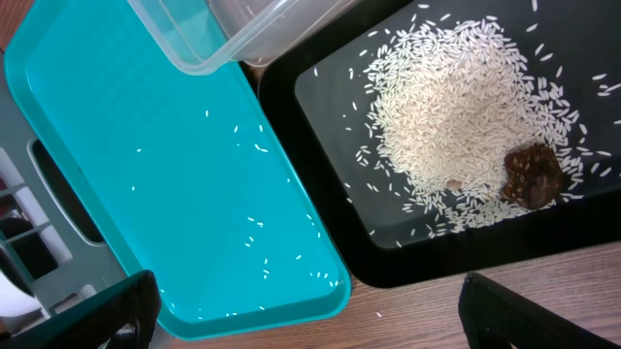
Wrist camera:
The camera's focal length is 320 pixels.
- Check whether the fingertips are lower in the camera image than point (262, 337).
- no
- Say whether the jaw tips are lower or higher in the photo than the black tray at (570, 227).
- lower
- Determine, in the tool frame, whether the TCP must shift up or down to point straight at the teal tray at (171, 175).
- down
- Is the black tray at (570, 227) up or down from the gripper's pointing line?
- down
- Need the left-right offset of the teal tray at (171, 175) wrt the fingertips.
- 14.9 cm to the left
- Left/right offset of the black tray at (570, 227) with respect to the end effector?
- 17.4 cm to the right
